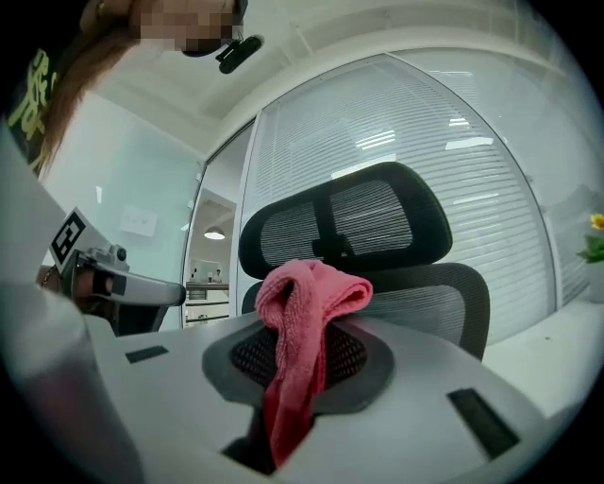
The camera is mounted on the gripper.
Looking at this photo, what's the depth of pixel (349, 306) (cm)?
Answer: Approximately 8.5 cm
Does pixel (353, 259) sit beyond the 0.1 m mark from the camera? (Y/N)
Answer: Y
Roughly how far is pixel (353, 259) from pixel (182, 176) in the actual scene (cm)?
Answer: Approximately 174.0 cm
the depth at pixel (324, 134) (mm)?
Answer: Approximately 529 mm
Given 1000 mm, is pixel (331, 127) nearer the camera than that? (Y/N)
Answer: Y
